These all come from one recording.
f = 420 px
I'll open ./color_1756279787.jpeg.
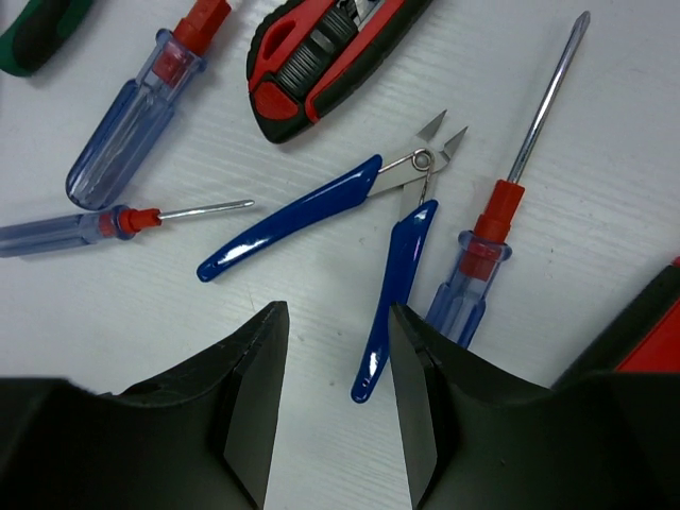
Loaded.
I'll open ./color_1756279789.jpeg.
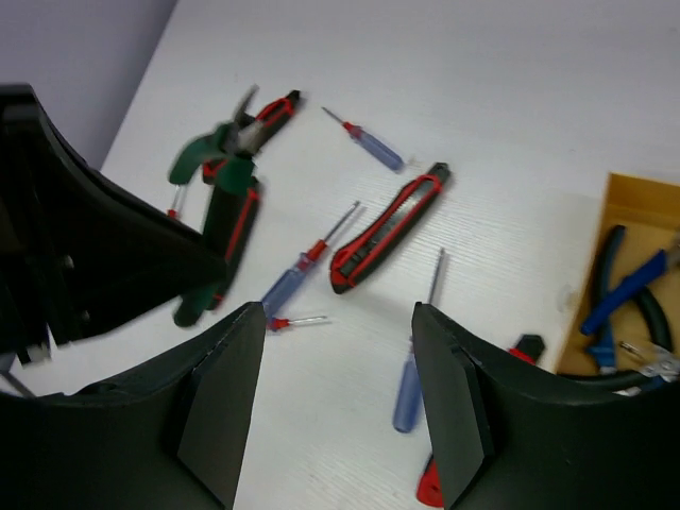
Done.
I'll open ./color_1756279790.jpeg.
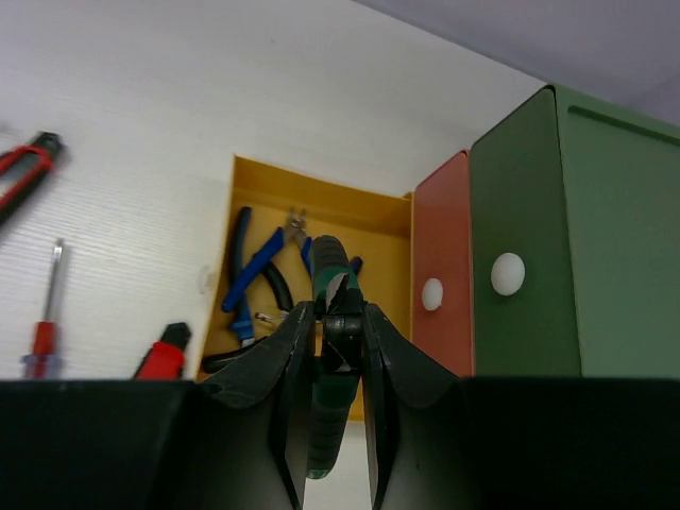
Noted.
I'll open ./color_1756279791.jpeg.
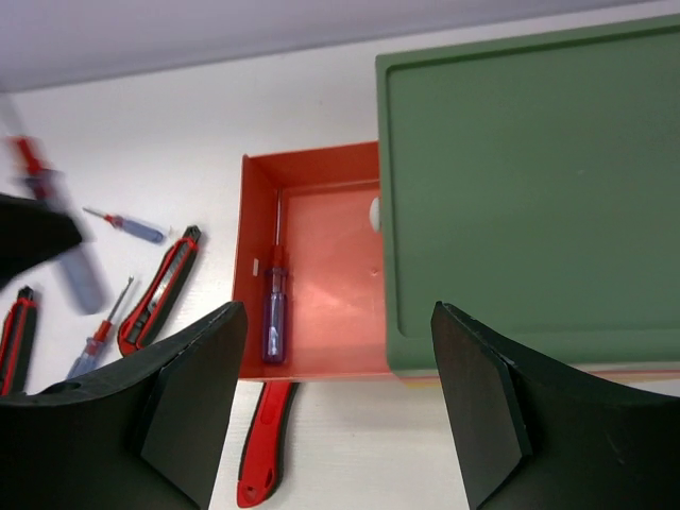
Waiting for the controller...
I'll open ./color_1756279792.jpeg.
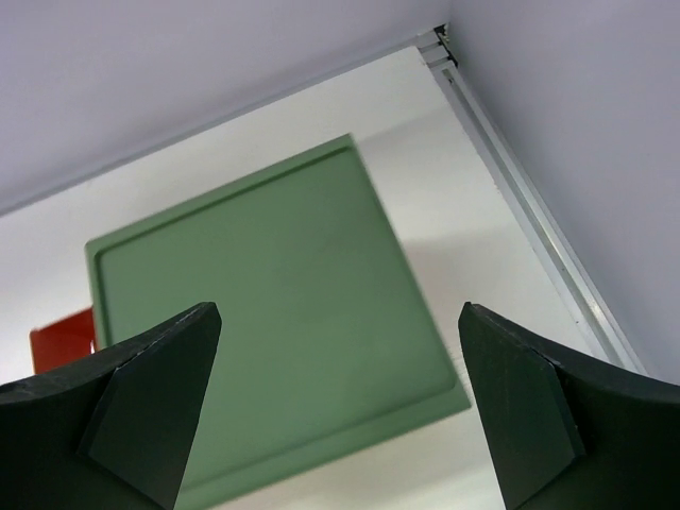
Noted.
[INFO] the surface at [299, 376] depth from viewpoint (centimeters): 23.4
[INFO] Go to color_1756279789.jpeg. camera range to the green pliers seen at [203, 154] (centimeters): 26.4
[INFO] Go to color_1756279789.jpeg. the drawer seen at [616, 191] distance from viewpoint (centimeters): 31.0
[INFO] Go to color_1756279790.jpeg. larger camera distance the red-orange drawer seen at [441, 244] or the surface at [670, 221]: red-orange drawer seen at [441, 244]
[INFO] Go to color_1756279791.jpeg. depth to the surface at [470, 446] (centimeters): 10.6
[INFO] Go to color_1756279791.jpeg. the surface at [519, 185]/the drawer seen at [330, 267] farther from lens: drawer seen at [330, 267]
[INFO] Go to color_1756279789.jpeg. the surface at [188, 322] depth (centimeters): 26.6
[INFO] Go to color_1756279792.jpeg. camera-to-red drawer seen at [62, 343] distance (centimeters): 38.6
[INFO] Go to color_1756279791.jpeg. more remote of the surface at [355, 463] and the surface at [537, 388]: surface at [355, 463]
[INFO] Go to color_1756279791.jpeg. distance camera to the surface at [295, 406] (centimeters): 40.1
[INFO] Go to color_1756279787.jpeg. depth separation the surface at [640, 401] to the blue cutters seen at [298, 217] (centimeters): 13.7
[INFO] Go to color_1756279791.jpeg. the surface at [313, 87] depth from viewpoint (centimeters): 53.2
